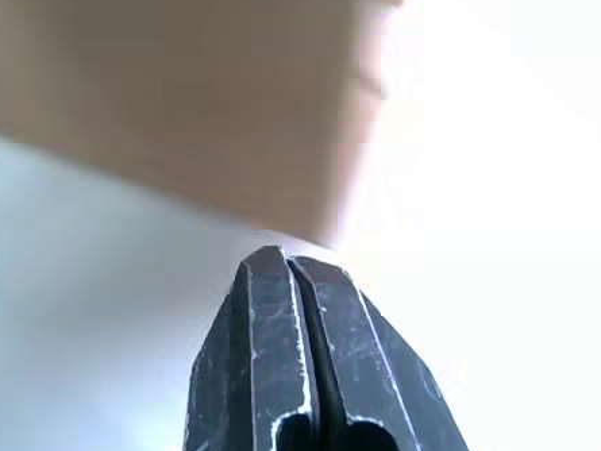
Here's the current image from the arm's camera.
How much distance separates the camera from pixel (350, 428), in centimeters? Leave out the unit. 5.9
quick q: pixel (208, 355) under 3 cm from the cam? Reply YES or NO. NO.
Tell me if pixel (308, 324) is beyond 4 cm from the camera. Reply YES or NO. YES.
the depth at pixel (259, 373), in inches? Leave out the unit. 2.4
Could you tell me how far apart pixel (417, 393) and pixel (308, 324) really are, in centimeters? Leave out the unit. 1.6
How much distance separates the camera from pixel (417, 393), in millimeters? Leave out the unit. 65
